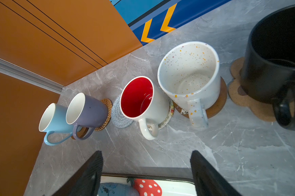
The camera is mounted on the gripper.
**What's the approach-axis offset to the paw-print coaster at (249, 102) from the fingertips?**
Approx. 0.103 metres.

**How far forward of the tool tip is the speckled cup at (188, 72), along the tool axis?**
0.174 metres in the pointing direction.

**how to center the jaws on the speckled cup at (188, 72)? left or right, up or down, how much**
About 0.089 metres to the right and 0.012 metres up.

